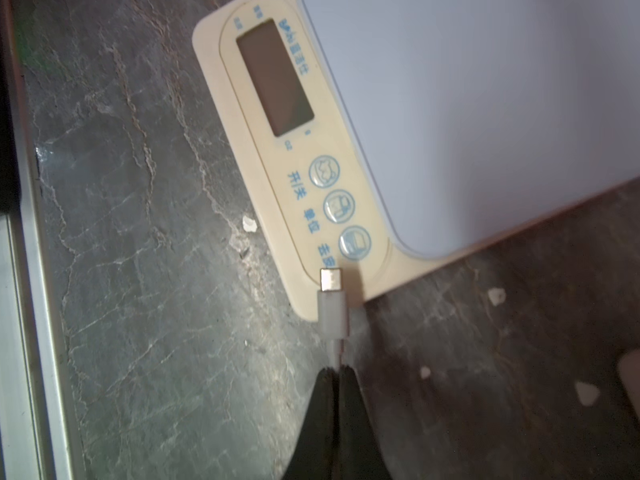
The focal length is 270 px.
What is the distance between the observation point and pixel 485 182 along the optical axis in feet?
0.281

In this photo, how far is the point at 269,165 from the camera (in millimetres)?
113

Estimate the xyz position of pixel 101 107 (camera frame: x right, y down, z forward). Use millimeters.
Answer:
(-121, -69, 151)

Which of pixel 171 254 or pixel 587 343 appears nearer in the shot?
pixel 587 343

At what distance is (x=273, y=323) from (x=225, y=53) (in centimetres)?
11.4

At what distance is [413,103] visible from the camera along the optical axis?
91 mm

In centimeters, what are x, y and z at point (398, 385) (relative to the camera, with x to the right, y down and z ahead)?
(3.5, 5.9, 11.8)

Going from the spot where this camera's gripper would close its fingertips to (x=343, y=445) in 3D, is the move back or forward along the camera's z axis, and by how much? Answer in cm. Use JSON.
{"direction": "back", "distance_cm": 2.9}

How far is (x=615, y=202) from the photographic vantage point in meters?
0.107

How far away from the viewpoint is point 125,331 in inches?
5.56

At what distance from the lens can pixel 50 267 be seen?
0.151 meters

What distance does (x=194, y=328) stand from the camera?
135 millimetres

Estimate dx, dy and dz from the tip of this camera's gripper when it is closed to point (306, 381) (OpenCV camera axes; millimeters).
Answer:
(-10, 11, 29)

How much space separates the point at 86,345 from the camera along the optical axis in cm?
14.4

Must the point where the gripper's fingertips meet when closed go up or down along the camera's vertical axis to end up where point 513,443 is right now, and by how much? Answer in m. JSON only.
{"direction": "down", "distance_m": 0.029}

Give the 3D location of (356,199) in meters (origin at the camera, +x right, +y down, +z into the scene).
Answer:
(0.015, -0.015, 0.105)

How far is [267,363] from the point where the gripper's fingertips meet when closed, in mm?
43

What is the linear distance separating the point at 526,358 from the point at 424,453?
57 millimetres

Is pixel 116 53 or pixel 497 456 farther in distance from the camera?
pixel 116 53

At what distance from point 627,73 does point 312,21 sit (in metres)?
0.104

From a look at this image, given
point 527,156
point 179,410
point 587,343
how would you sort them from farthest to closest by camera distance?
1. point 179,410
2. point 587,343
3. point 527,156

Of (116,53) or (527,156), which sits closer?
(527,156)

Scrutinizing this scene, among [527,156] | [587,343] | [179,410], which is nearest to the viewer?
[527,156]

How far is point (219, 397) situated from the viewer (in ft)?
0.430

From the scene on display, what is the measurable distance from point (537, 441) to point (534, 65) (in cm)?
13.3

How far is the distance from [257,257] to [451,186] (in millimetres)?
89

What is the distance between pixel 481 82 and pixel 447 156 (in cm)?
2.6
